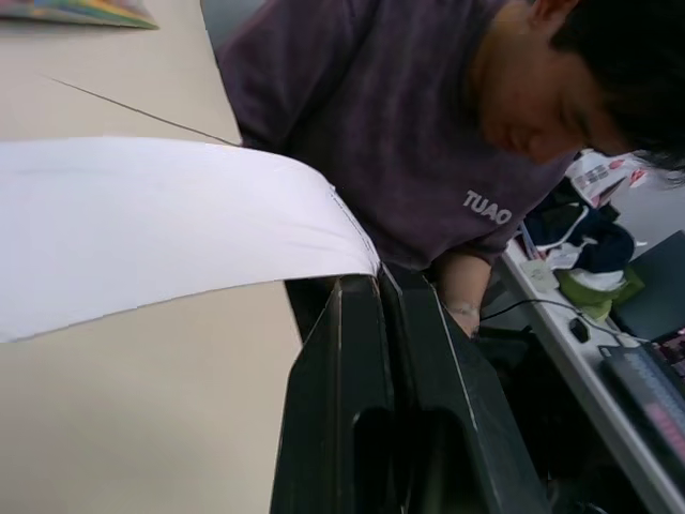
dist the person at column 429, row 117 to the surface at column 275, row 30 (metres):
0.204
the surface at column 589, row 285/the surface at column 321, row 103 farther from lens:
surface at column 589, row 285
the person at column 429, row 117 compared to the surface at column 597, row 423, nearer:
person at column 429, row 117
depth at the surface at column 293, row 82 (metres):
0.495
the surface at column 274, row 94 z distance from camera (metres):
0.500
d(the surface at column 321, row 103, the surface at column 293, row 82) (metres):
0.042
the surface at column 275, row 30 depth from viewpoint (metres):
0.479
